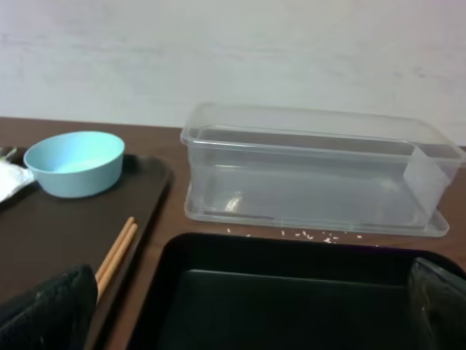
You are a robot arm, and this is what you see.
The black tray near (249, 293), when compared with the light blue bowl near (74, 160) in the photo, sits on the right.
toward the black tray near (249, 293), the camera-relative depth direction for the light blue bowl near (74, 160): closer
